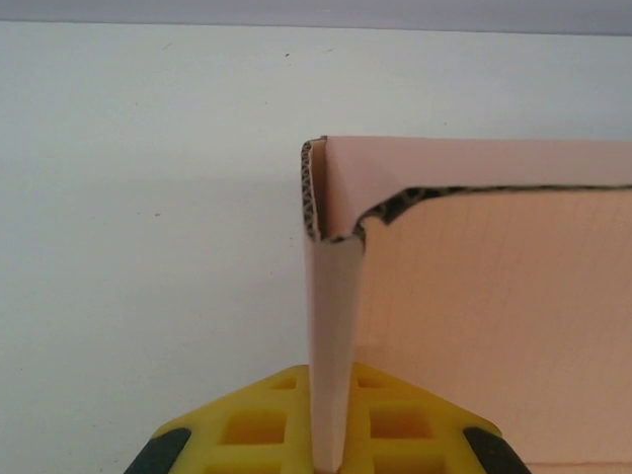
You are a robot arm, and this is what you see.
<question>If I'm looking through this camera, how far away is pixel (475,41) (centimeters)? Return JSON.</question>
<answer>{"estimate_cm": 45.4}</answer>
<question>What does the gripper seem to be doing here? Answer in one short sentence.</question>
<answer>It seems to be gripping or reaching around the edge of an open box.</answer>
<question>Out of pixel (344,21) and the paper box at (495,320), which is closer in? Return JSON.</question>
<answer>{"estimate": "paper box at (495,320)"}</answer>
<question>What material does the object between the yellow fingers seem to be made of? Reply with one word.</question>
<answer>Cardboard</answer>
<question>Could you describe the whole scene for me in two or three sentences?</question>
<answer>A pale, pinkish-tan piece with folded walls and dark, ridged cut edges extends in from the right side of the view. Yellow gripper fingers with dark parts at their outer sides sit at the bottom, on either side of its near corner. Behind it is a plain, light surface with a few small specks.</answer>
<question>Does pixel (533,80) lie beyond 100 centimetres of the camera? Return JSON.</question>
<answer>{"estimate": false}</answer>
